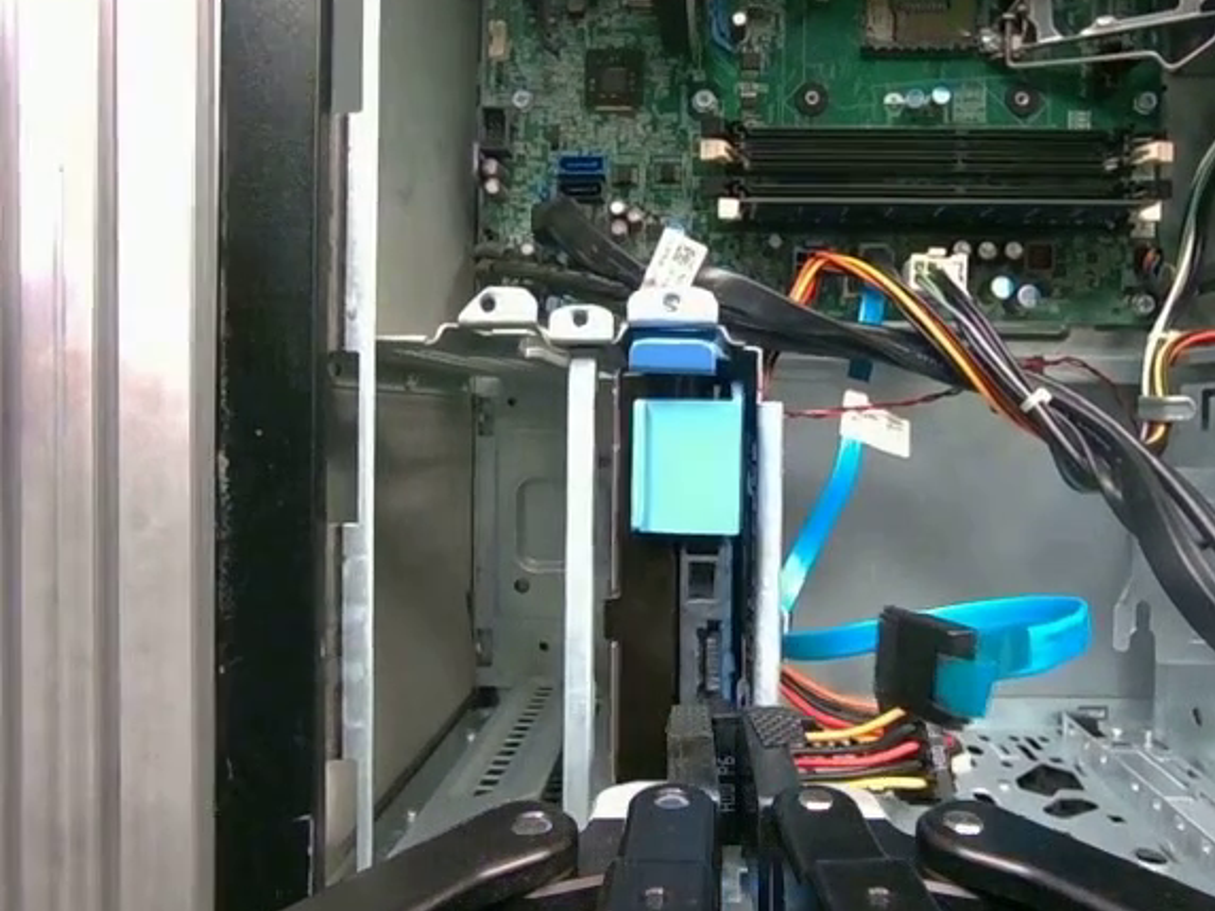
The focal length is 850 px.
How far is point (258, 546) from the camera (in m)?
0.15
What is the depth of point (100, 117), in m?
0.33
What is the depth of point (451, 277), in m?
0.28
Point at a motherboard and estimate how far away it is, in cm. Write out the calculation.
Location: (776, 79)
Edges: (480, 109), (1160, 118)
Size in pixels = √((1160 - 480)² + (118 - 109)²) = 680 px
Real size ≈ 24.1 cm
Distance = focal length · real size / size in pixels = 850 · 24.1 / 680 = 30.1 cm
